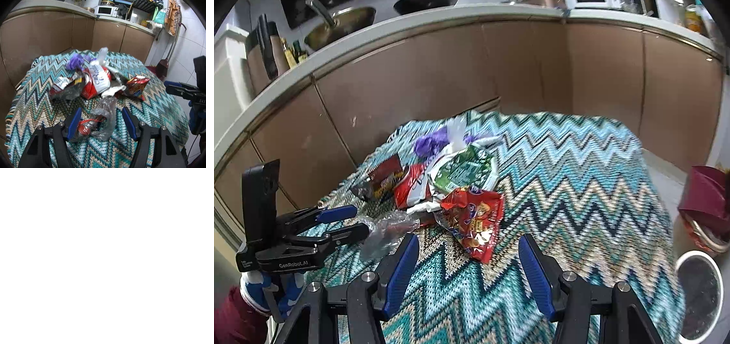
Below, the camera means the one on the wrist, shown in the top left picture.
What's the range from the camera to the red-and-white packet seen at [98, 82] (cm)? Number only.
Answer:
19.2
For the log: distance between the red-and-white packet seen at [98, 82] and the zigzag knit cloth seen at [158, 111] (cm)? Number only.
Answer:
19.9
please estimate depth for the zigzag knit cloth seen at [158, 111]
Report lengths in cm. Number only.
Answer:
18.7
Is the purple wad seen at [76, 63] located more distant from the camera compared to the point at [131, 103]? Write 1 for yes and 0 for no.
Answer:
1
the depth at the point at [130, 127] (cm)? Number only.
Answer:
7.7
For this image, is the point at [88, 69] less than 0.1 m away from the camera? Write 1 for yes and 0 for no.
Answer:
0
